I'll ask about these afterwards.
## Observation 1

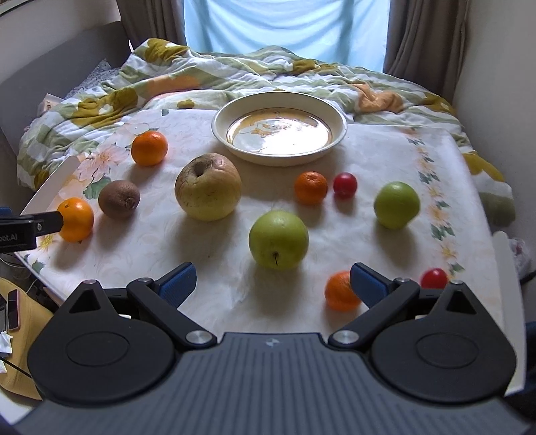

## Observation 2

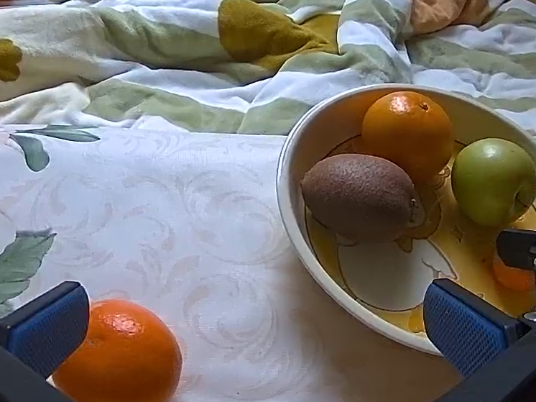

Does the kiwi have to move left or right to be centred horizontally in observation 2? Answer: left
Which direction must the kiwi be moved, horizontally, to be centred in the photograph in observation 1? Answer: right
